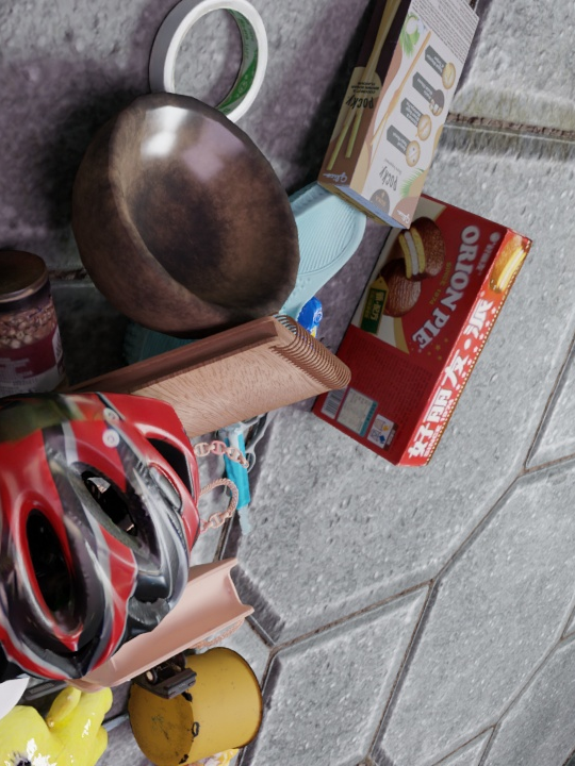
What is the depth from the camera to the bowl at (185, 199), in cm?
64.0
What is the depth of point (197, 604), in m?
0.783
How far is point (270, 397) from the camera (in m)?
0.903
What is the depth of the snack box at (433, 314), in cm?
91.8
